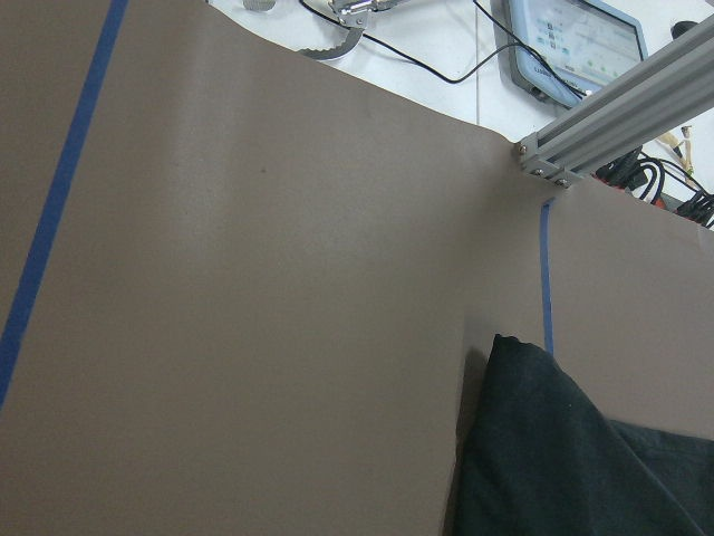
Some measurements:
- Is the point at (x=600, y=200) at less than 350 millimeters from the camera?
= No
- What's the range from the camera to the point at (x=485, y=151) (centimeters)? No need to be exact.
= 50
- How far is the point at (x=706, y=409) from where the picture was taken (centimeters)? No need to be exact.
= 55
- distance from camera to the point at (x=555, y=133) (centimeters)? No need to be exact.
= 48
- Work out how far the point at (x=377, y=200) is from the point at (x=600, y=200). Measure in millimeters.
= 283
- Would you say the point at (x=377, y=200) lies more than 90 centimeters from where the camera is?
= No
